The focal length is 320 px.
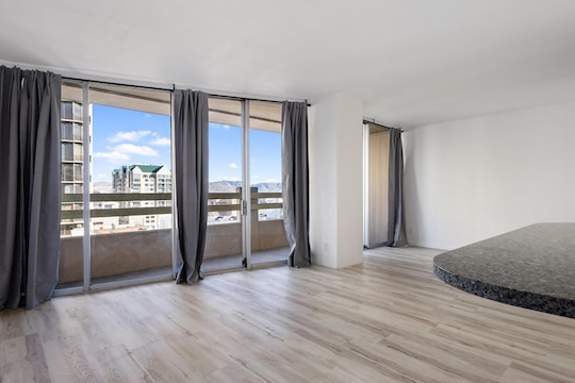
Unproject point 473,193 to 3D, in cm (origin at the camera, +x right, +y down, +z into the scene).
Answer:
(350, 3, 576)

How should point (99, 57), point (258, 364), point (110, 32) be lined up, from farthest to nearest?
point (99, 57), point (110, 32), point (258, 364)

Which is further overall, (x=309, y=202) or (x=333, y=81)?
(x=309, y=202)

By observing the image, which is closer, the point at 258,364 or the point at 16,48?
the point at 258,364

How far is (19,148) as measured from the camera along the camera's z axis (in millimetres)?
3384

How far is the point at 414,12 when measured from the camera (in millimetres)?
2388

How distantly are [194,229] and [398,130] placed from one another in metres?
4.76

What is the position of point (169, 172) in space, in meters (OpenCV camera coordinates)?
(-1.55, -0.25, 4.28)

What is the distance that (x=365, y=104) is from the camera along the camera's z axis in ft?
16.7

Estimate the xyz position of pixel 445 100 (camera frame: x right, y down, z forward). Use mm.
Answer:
(2422, -1388, 4715)

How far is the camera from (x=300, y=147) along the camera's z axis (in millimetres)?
4853

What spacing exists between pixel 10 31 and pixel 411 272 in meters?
5.08

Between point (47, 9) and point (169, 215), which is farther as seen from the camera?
point (169, 215)

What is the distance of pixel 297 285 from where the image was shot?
3883mm

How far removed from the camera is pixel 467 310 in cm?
298

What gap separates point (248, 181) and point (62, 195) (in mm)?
2225

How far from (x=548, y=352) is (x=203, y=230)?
3.70 meters

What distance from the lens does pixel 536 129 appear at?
16.3ft

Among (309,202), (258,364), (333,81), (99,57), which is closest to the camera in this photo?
(258,364)

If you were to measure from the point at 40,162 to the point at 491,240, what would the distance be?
159 inches

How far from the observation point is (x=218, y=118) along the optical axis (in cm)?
469

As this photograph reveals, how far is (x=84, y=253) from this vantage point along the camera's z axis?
380cm

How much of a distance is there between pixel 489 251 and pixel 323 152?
4113 millimetres
